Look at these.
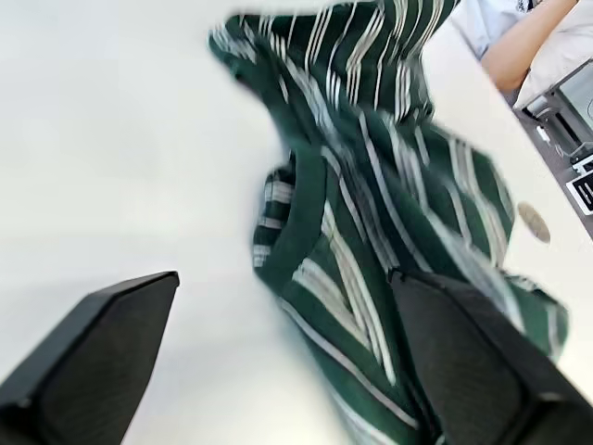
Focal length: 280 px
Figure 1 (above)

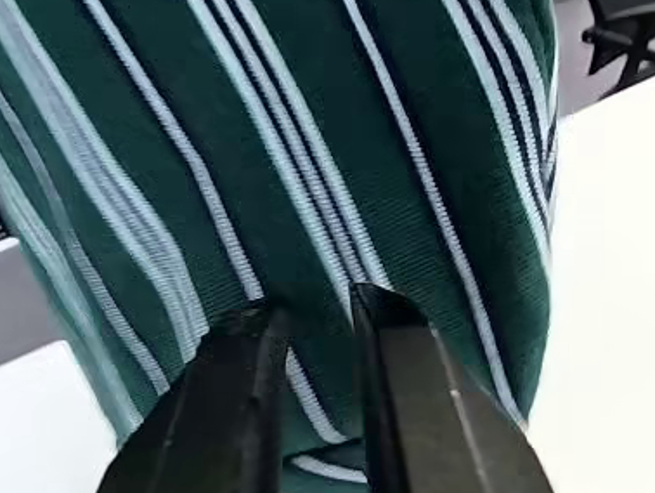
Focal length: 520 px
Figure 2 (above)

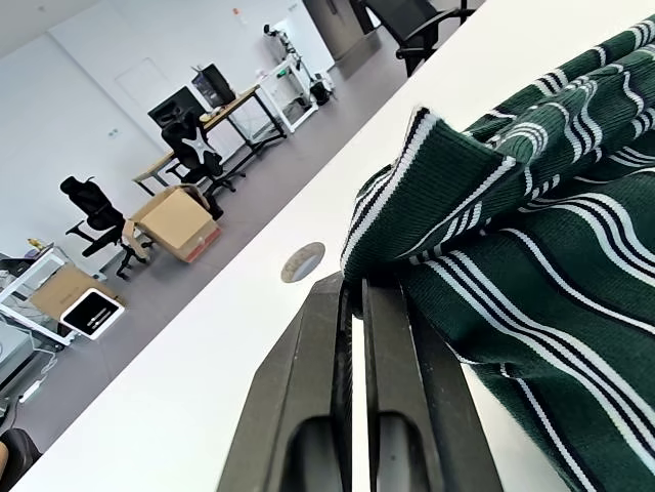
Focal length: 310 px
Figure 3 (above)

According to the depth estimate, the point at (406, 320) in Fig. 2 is 3 inches from the camera.
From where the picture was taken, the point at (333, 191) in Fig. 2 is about 4 inches away.
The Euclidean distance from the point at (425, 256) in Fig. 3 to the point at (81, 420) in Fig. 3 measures 17 inches.
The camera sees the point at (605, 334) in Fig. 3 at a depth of 3 inches.
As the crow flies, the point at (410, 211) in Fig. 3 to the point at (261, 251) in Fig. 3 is 14 inches.
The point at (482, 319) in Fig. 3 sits 3 inches from the camera.
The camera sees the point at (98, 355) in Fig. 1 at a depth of 2 inches.
